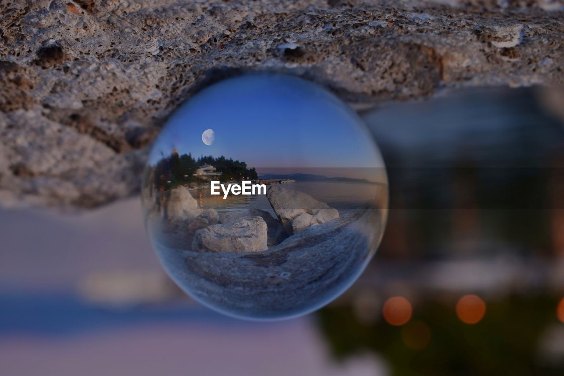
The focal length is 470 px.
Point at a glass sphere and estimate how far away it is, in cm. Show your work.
Position in the image: (265, 196)
Endpoints: (228, 79), (302, 313)
Span in pixels = √((302 - 228)² + (313 - 79)²) = 245 px
Actual span ≈ 8.0 cm
Distance from the camera = focal length · actual span / span in pixels = 470 · 8.0 / 245 = 15.3 cm
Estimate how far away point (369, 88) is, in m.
0.200
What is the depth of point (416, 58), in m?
0.185
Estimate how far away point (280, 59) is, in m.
0.177
